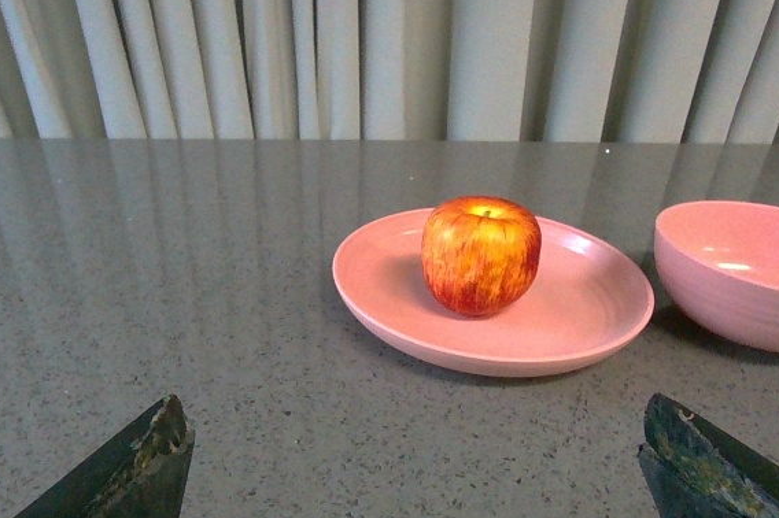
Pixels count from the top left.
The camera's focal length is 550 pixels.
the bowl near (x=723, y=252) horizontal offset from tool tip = 9.7 inches to the right
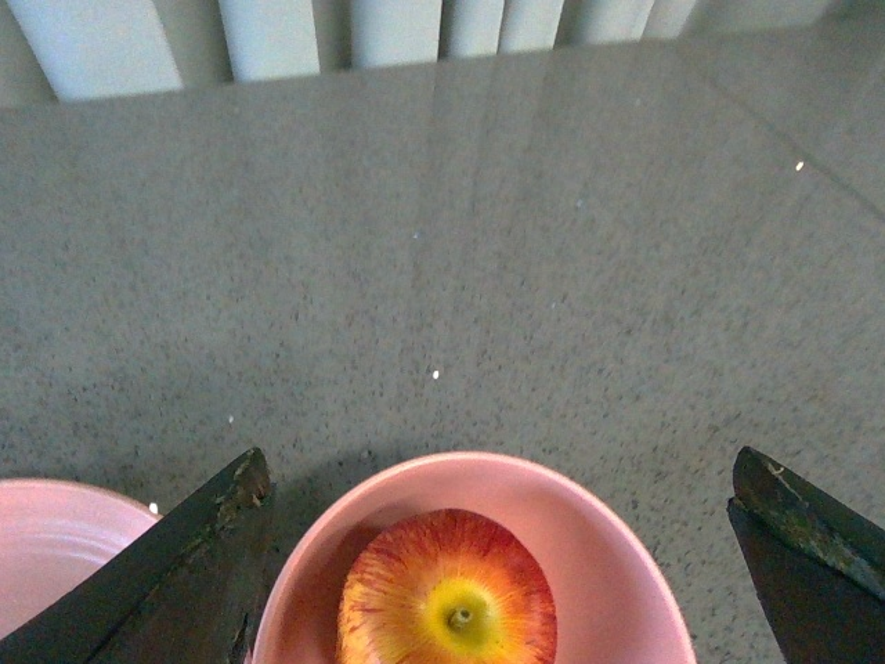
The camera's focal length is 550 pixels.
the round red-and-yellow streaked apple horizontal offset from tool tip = 0.3 inches to the left
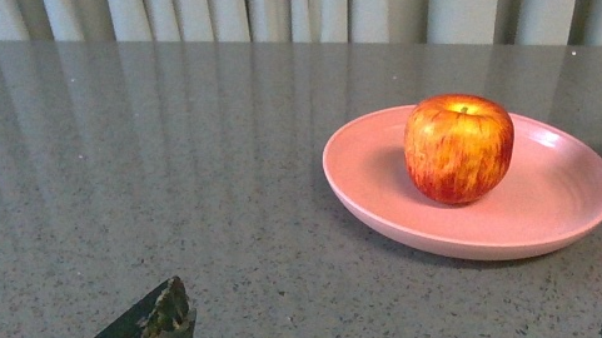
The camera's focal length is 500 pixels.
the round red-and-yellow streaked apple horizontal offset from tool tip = 2.3 inches to the right
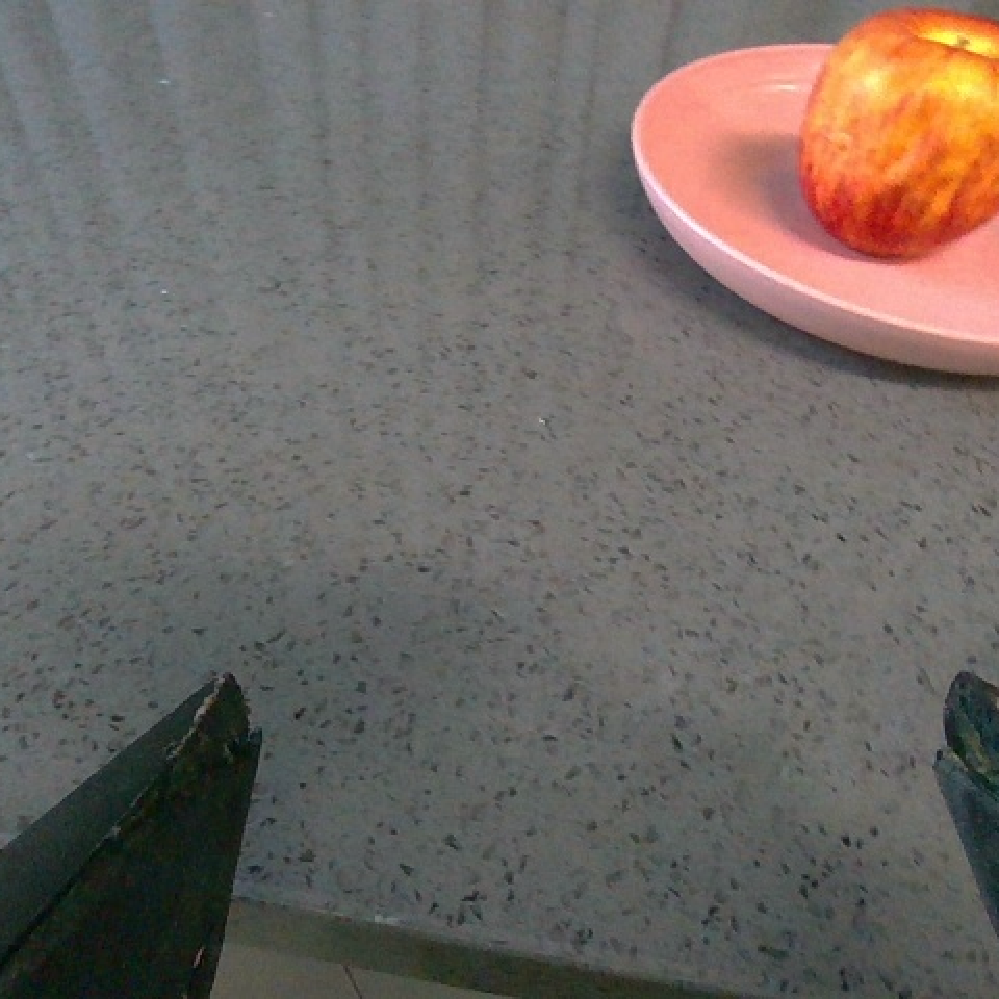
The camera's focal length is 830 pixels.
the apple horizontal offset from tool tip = 4.3 inches to the right
